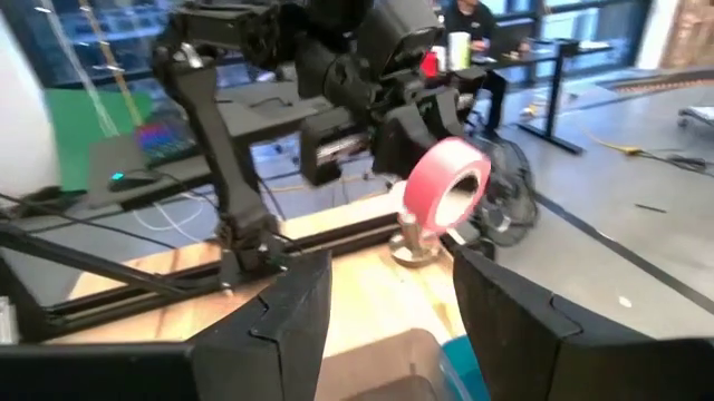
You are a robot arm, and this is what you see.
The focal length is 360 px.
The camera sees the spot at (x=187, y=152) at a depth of 1082 mm.
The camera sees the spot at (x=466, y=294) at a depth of 94 mm.
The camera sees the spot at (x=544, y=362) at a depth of 63 mm.
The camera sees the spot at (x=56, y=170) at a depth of 2943 mm.
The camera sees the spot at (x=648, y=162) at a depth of 2680 mm.
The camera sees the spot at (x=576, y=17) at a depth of 4062 mm.
